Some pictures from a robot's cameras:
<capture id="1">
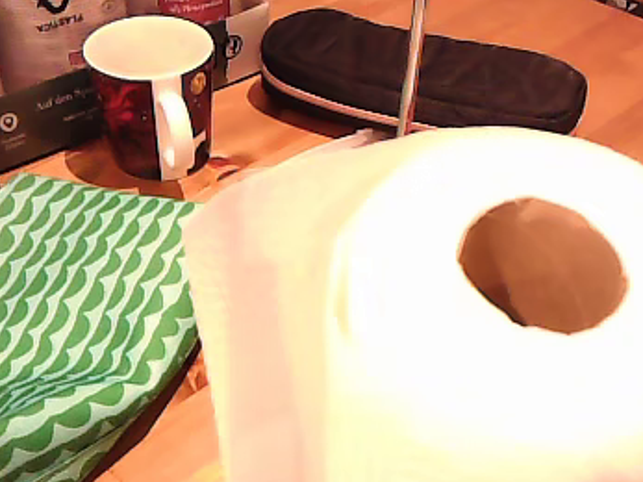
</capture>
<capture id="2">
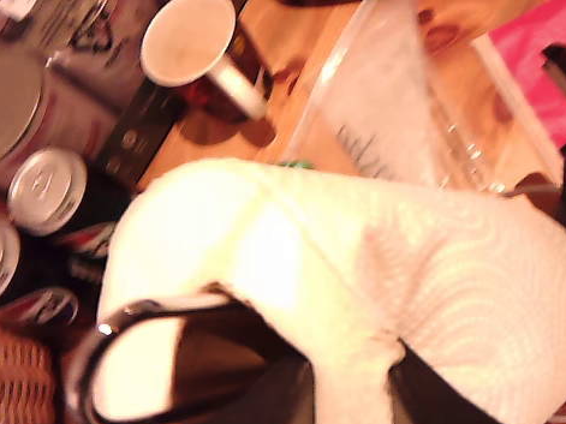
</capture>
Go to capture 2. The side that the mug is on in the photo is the left.
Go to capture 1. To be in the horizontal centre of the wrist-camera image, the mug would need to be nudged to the right.
